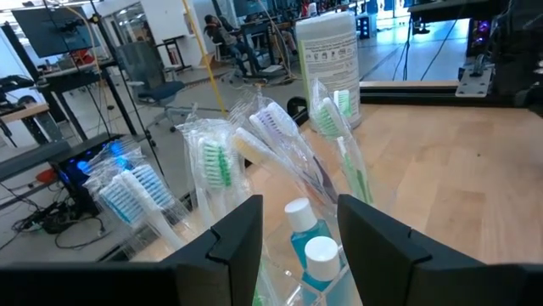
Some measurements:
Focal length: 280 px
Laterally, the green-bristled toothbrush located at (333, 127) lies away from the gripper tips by 3.0 centimetres to the right.
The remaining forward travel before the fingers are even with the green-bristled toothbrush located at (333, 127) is 8.7 centimetres.
